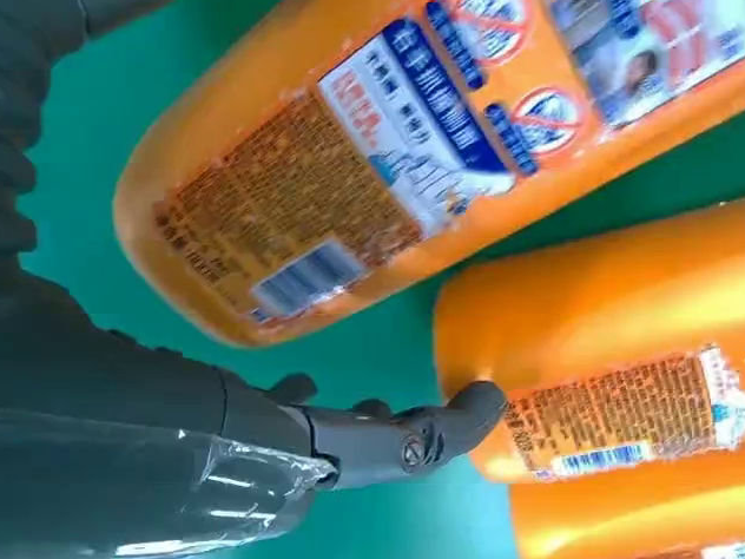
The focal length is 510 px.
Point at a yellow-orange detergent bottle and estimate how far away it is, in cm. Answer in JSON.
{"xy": [673, 337], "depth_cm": 15.8}
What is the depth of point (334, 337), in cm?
24.1
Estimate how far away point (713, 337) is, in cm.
15.5
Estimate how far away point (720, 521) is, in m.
0.229
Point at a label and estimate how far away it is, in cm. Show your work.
Location: (666, 408)
Edges: (517, 448), (743, 391)
Apparent span = sqrt((743 - 517)**2 + (448 - 391)**2) = 233 px
True span ~ 7.5 cm
Distance from the camera = focal length * true span / apparent span = 510 * 7.5 / 233 = 16.4 cm
